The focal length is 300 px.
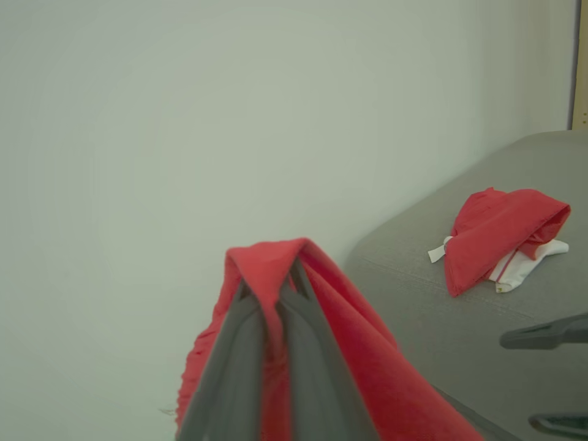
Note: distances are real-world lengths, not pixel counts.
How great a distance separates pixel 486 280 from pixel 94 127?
62.5 cm

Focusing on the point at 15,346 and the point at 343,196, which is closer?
the point at 15,346

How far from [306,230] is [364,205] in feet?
0.600

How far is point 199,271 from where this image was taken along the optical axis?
55.1cm

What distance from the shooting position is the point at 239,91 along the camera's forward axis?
515 mm

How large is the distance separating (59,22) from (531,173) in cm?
98.1

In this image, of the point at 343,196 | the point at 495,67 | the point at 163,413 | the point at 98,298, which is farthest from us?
the point at 495,67

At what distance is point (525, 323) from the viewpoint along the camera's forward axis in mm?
412

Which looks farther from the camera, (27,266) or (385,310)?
(385,310)

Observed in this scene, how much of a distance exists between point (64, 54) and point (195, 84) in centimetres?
17.9

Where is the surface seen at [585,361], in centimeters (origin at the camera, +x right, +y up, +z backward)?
(35.4, -17.2, -36.0)

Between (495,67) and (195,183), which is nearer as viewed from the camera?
(195,183)

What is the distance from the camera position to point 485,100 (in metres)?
0.976

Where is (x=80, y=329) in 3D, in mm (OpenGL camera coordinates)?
(-338, -174, -455)

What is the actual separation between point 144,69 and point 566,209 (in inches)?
24.43

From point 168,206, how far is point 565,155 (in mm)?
961

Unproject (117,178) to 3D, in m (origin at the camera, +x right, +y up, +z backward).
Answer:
(-0.267, 0.064, -0.440)

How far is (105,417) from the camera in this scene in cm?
50.5

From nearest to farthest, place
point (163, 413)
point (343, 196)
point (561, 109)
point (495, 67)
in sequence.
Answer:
point (163, 413) < point (343, 196) < point (495, 67) < point (561, 109)

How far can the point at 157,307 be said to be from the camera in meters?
0.521

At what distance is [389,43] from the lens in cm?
68.8

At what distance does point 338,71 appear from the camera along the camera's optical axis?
24.59 inches

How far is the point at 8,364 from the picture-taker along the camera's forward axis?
15.96 inches
